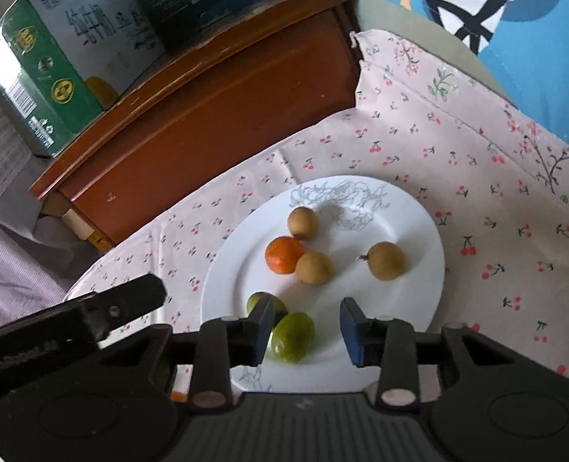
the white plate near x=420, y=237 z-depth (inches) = 8.6
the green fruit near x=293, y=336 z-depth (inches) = 8.0
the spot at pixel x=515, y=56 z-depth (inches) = 4.8
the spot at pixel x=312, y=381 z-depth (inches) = 7.5
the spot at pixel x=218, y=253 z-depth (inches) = 12.0
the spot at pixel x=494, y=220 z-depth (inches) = 8.1
